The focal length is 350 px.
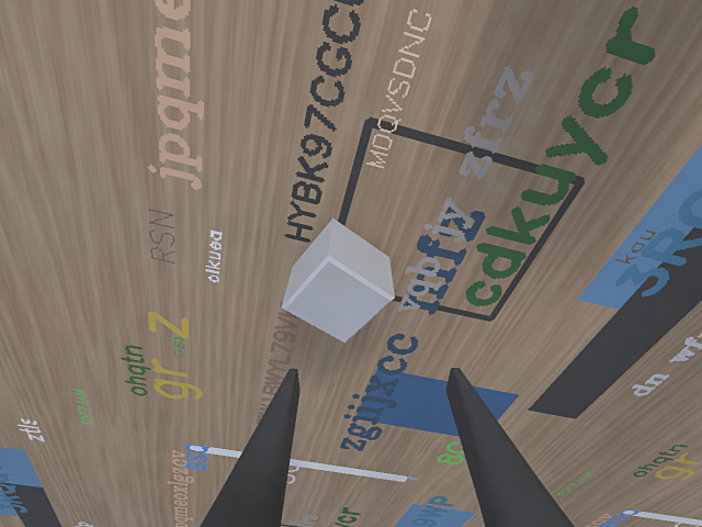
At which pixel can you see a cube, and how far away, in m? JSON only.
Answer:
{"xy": [339, 282], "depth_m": 0.133}

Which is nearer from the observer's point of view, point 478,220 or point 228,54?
point 228,54

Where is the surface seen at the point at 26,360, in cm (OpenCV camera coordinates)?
(-19.2, 5.8, 20.9)

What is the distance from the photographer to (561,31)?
0.12 m

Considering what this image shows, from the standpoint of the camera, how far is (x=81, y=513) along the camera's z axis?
1.071 feet

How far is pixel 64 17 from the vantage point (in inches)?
4.52

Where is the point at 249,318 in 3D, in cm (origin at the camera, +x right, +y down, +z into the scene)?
(-5.4, 2.9, 18.8)

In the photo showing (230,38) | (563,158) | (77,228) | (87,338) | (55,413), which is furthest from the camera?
(55,413)

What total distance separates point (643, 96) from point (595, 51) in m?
0.03

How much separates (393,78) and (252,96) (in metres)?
0.05

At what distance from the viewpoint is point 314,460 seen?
0.27 m

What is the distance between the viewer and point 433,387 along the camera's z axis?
8.54 inches

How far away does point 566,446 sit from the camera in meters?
0.25

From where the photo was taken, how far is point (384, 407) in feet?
0.75

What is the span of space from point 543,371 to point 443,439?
0.09 metres

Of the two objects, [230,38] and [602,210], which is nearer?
[230,38]

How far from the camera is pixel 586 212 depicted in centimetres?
15.0

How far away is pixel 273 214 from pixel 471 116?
0.288 ft
